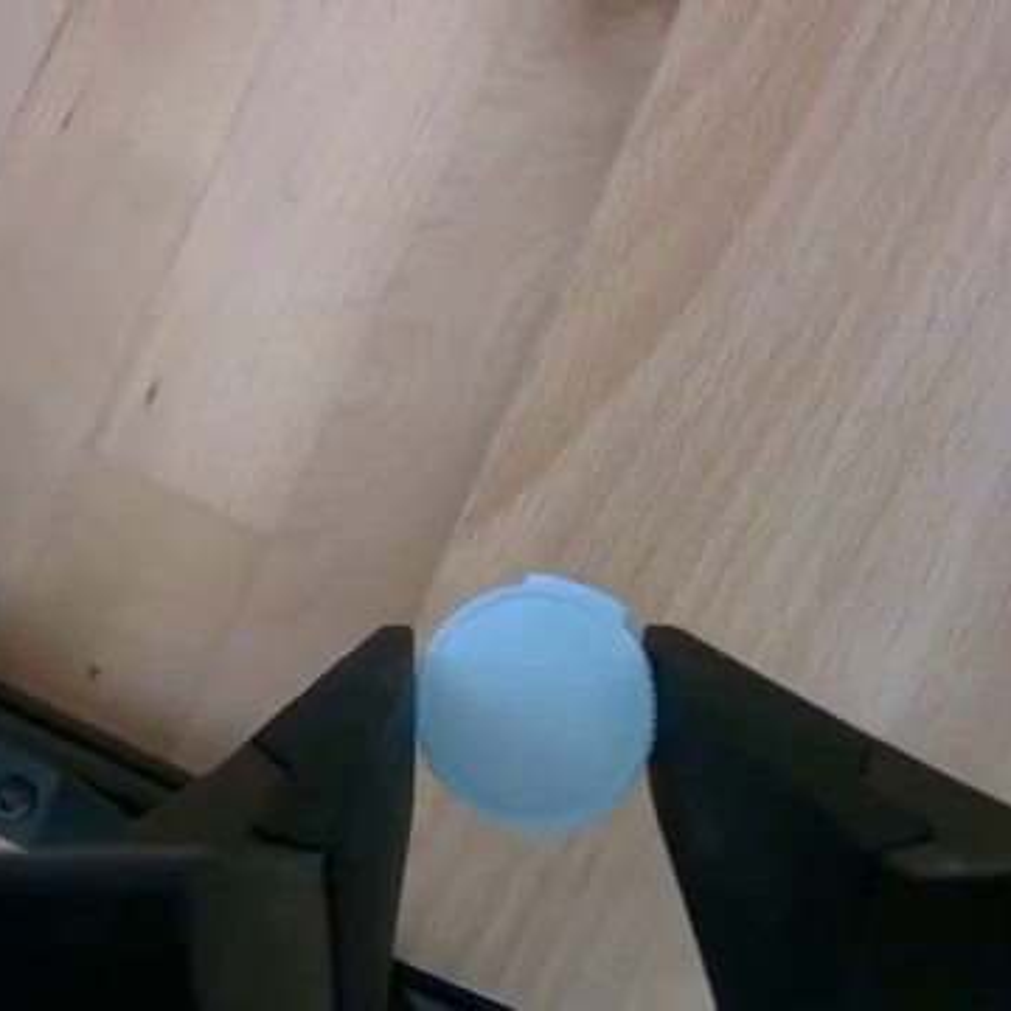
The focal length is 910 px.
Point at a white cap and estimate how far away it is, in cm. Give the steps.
Position in the image: (534, 700)
Edges: (534, 577), (534, 835)
Size in the image = 835 - 577 = 258 px
Physical size ~ 2.9 cm
Distance from the camera = focal length * physical size / size in the image = 910 * 2.9 / 258 = 10.2 cm
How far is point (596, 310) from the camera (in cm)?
15.9
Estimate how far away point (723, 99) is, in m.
0.157
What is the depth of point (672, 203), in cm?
15.8
